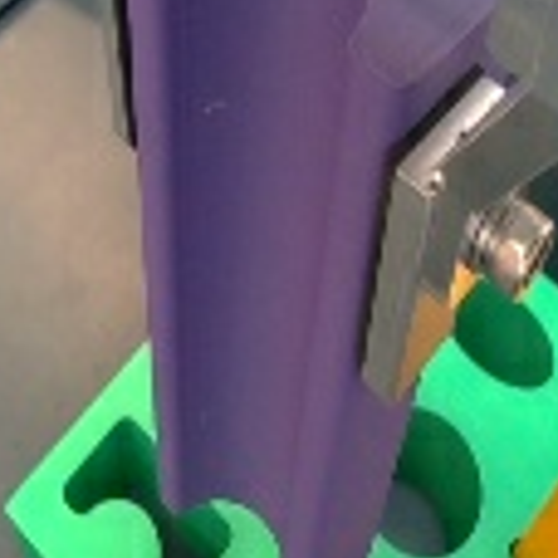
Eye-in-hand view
Q: Give me the range from the camera to the spot at x=217, y=95. [m] Roughly is fine.
A: 0.15
Q: If you measured straight from the spot at x=22, y=31 to the spot at x=7, y=472 with a ruler, what would you get (m)? Roughly is fine.
A: 0.24
Q: The spot at x=22, y=31 or the spot at x=252, y=17: which one is farther away from the camera?
A: spot at x=22, y=31
Q: Roughly how far is the spot at x=61, y=110 from the spot at x=193, y=144 in the actual scene (m)? Roughly is fine.
A: 0.33
Q: Which is nearer to the camera, would you say: the spot at x=418, y=80 or the spot at x=61, y=110?
A: spot at x=418, y=80
Q: So how far away from us is the spot at x=7, y=472 in this picture (m)? Roughly is fine.
A: 0.35
Q: What distance is there between the spot at x=217, y=95 and the spot at x=418, y=80 (m)? Roughly is fine.
A: 0.05
